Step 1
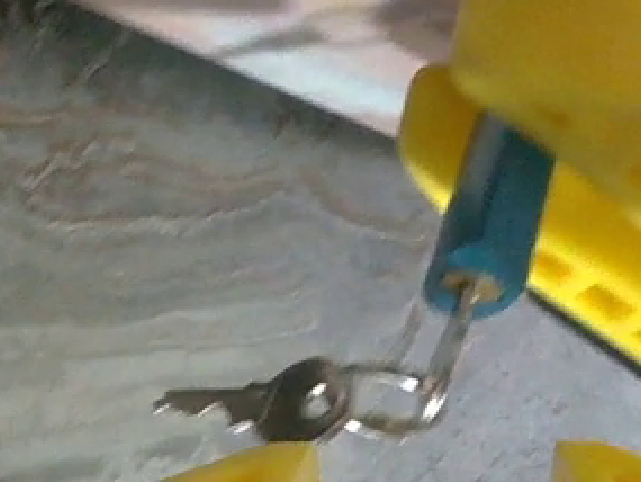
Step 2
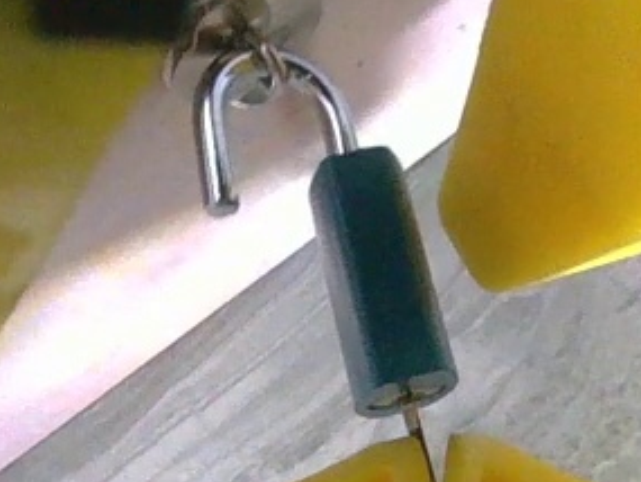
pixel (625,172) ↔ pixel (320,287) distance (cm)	8.6
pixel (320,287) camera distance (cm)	16.0
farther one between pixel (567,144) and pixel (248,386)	pixel (248,386)
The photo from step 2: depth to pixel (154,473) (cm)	15.3
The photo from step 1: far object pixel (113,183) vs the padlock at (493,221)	pixel (113,183)
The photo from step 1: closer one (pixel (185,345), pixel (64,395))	pixel (64,395)
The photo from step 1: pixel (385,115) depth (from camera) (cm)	17.8
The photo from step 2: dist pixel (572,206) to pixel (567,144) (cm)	0.7
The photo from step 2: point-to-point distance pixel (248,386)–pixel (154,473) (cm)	2.0
